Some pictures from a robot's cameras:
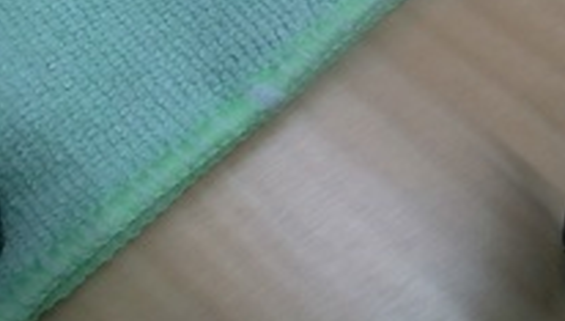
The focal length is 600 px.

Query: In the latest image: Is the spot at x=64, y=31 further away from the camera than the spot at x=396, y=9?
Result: no
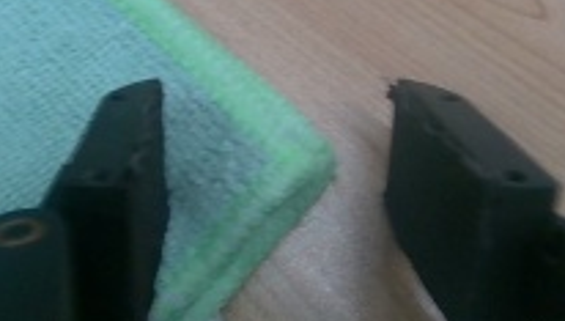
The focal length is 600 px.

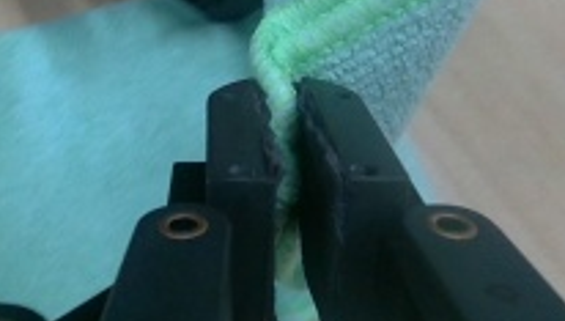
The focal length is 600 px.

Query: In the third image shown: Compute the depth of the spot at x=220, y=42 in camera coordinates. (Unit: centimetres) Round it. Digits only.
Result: 20
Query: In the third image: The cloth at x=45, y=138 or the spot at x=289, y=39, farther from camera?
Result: cloth at x=45, y=138
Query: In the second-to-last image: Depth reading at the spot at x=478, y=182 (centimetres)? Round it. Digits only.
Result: 7
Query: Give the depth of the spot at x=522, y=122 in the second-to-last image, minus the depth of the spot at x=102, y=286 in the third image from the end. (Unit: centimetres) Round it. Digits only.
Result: 2
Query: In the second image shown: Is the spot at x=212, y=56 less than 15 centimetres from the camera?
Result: yes
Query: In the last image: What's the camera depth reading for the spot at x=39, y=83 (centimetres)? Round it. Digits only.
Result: 20
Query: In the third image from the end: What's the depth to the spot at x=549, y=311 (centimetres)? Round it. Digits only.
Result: 10
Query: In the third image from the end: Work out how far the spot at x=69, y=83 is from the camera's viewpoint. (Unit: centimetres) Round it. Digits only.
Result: 9
